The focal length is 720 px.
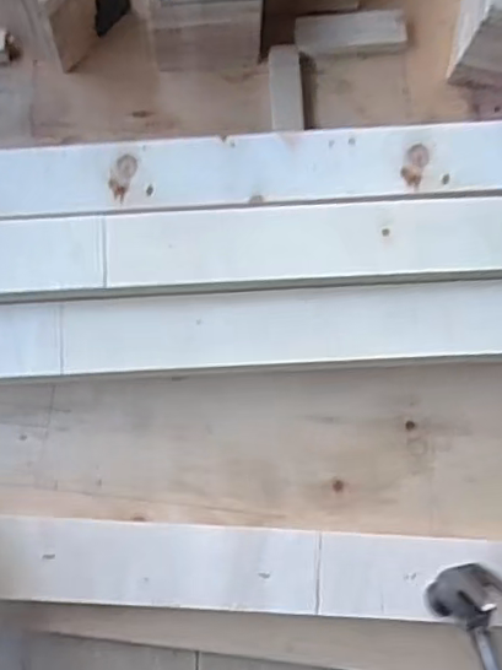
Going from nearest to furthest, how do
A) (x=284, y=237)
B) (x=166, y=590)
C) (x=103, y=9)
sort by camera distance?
1. (x=166, y=590)
2. (x=284, y=237)
3. (x=103, y=9)

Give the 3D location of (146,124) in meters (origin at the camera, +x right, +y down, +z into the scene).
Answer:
(-0.090, -0.178, 0.620)

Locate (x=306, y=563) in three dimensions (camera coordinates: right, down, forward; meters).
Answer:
(0.040, 0.165, 0.512)

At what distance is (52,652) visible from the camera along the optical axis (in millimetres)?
516

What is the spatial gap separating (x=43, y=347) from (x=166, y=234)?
126 mm

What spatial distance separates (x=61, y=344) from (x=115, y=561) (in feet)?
0.547

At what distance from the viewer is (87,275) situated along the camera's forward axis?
21.32 inches

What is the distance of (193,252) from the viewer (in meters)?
0.542

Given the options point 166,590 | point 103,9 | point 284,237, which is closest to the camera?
point 166,590

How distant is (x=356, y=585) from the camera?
51.2cm

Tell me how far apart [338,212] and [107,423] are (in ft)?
0.777

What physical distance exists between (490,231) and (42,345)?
1.130 ft

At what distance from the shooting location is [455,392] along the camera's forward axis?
56.8 centimetres

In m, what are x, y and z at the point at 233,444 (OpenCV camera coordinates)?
(-0.014, 0.086, 0.554)

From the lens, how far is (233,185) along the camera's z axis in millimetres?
570

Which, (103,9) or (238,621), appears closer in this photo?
(238,621)

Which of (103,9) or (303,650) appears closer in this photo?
(303,650)

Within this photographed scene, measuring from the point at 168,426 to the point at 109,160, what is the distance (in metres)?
0.216

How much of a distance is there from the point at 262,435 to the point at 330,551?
10.2 cm

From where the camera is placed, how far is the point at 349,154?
582mm

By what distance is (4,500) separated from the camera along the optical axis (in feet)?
1.758

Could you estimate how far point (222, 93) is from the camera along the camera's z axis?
62.8 cm

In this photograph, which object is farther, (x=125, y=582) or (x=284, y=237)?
(x=284, y=237)
